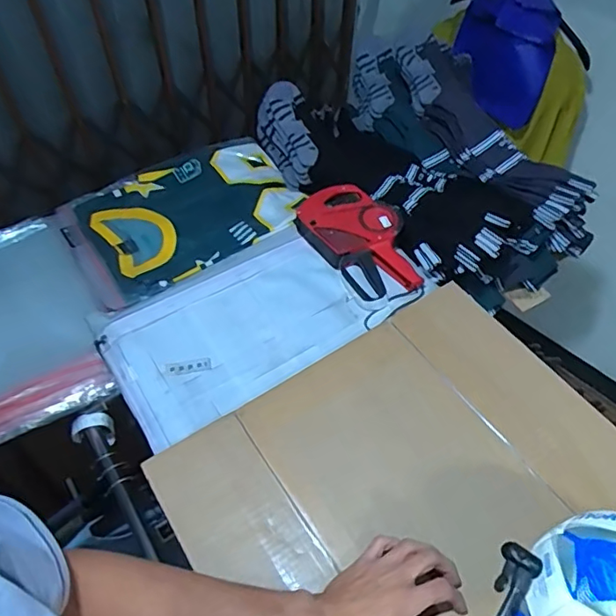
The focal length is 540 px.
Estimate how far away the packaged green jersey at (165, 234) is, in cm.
95.6
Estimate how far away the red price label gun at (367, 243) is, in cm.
86.4
